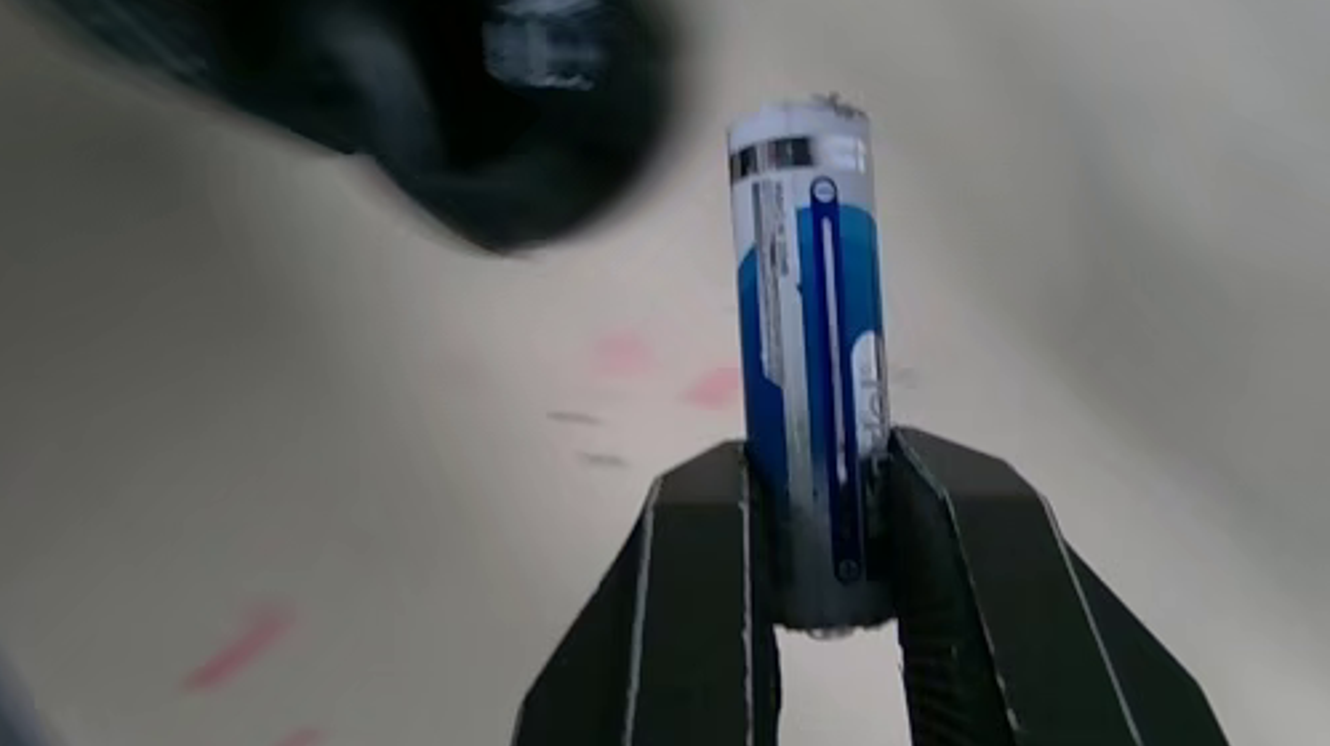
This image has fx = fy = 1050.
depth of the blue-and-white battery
It's roughly 0.090 metres from the lens.
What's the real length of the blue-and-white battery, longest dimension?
It's about 0.046 metres long.
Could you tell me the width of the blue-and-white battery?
It's about 0.012 metres across.
